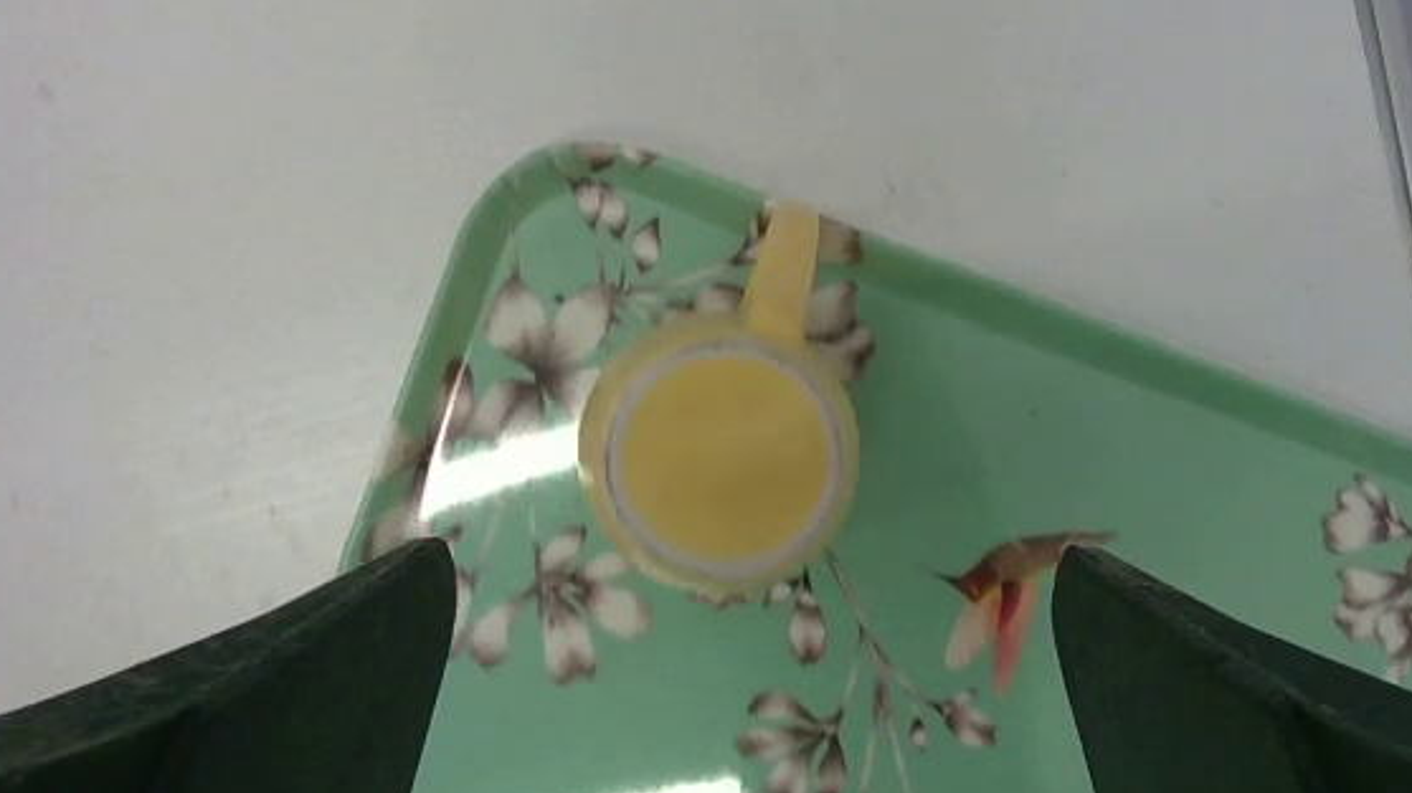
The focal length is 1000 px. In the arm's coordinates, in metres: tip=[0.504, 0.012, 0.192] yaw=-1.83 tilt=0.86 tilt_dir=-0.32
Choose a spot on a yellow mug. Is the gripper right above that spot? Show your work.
Yellow mug: at (721, 459)
Going straight down, the gripper lands at: (733, 516)
Offset right in the image ~ -0.002 m
Offset up in the image ~ 0.013 m
Image right, in the arm's axes = (cos(yaw), sin(yaw)) = (cos(-1.83), sin(-1.83)) = (-0.256, -0.967)
Image up, in the arm's axes = (-sin(yaw), cos(yaw)) = (0.967, -0.256)
Move = offset right * image right + offset up * image up = -0.002 * (-0.256, -0.967) + 0.013 * (0.967, -0.256) = (0.013, -0.001) m
Target = tip + move = (0.504, 0.012) + (0.013, -0.001) = (0.517, 0.011) m
Length of the move = sqrt(0.013**2 + (-0.001)**2) = 0.013 m
Lined up (within 0.02 m)? 0.013 < 0.02, so yes
